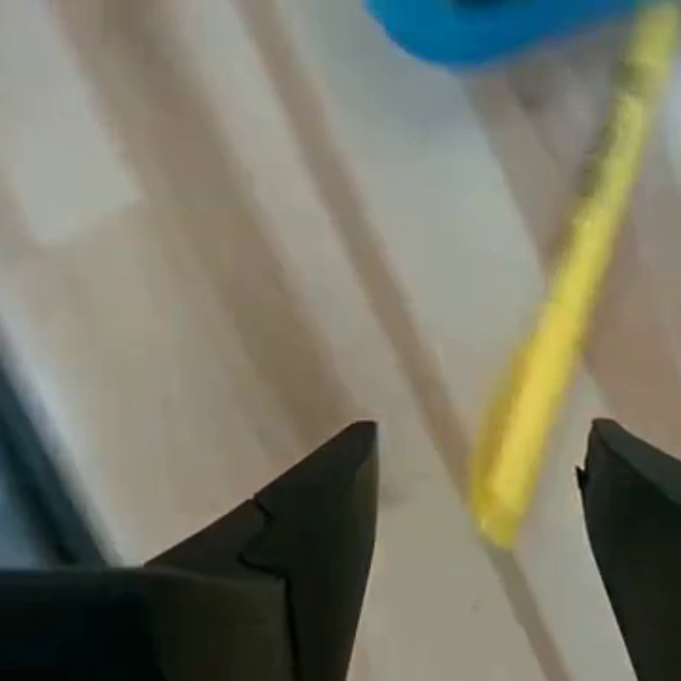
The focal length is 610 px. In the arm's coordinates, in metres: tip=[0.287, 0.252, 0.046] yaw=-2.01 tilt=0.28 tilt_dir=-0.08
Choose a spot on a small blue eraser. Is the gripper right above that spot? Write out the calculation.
Small blue eraser: pixel (451, 31)
Going straight down, the gripper lands at: (477, 395)
Gap right in the image ≈ -0.006 m
Gap up in the image ≈ 0.082 m
Image right, in the arm's axes = (cos(yaw), sin(yaw)) = (cos(-2.01), sin(-2.01)) = (-0.425, -0.905)
Image up, in the arm's axes = (-sin(yaw), cos(yaw)) = (0.905, -0.425)
Move = gap right · image right + gap up · image up = -0.006 · (-0.425, -0.905) + 0.082 · (0.905, -0.425) = (0.077, -0.029) m
Goal = tip + move = (0.287, 0.252) + (0.077, -0.029) = (0.364, 0.223) m
Length of the move = √(0.077² + (-0.029)²) = 0.082 m
Lined up (within 0.02 m)? 0.082 ≥ 0.02, so no
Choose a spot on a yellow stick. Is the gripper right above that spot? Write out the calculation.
Yellow stick: pixel (506, 460)
Going straight down, the gripper lands at: (477, 395)
Gap right in the image ≈ 0.008 m
Gap up in the image ≈ -0.015 m
Image right, in the arm's axes = (cos(yaw), sin(yaw)) = (cos(-2.01), sin(-2.01)) = (-0.425, -0.905)
Image up, in the arm's axes = (-sin(yaw), cos(yaw)) = (0.905, -0.425)
Move = gap right · image right + gap up · image up = 0.008 · (-0.425, -0.905) + (-0.015) · (0.905, -0.425) = (-0.017, -0.001) m
Goal = tip + move = (0.287, 0.252) + (-0.017, -0.001) = (0.270, 0.251) m
Length of the move = √((-0.017)² + (-0.001)²) = 0.017 m
Lined up (within 0.02 m)? 0.017 < 0.02, so yes
